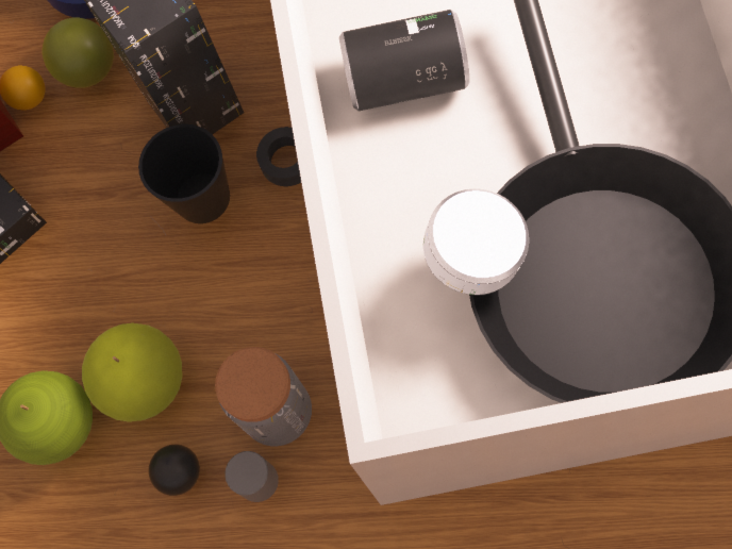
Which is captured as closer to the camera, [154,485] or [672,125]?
[154,485]

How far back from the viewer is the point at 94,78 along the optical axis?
1012 mm

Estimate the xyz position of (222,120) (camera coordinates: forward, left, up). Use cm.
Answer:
(100.6, 13.7, 14.7)

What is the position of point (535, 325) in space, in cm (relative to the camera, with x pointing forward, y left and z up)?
(91.3, -14.7, -4.4)

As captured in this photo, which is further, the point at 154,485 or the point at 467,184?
the point at 467,184

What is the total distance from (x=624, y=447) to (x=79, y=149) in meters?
0.581

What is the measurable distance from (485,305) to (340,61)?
0.966ft

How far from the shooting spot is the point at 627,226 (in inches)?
36.76

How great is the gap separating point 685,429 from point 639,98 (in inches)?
13.25

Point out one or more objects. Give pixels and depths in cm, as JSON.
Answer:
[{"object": "pan", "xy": [614, 259], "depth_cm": 92.5}, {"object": "can", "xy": [404, 60], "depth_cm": 93.8}, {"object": "ball", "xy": [21, 87], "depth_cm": 100.9}]

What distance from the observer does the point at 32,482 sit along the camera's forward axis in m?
0.921

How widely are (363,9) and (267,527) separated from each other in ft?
1.659

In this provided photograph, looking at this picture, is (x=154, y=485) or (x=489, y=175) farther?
(x=489, y=175)

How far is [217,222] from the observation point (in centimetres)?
98.4

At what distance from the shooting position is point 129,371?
2.837 ft

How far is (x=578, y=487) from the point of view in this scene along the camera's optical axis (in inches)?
34.29

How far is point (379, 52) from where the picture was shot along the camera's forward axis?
938mm

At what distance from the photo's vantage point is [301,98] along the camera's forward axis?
2.518 ft
